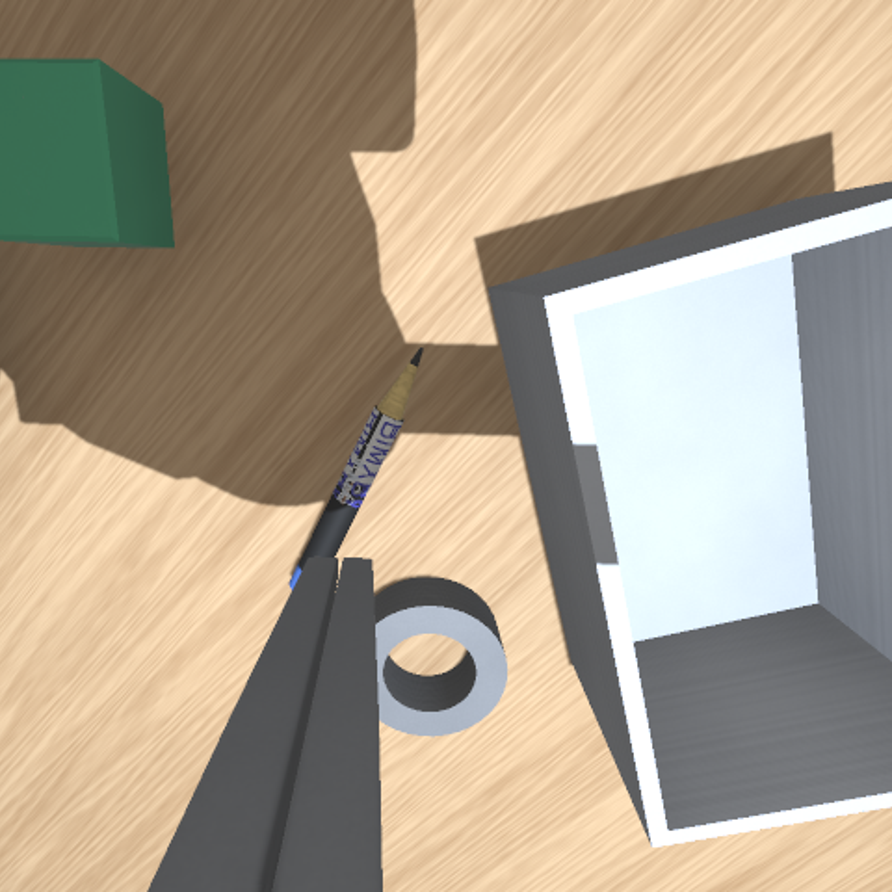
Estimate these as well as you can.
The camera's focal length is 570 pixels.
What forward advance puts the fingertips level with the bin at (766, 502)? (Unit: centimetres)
About 7.0cm along the axis.
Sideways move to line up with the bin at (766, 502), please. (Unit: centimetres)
Around 13.6cm to the right.
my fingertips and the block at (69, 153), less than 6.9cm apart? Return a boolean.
False
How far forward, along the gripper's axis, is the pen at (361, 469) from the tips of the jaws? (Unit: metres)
The pen at (361, 469) is 0.064m ahead.
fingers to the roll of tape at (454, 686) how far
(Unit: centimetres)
Around 11.1cm, I'd say.
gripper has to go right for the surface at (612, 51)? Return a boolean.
True
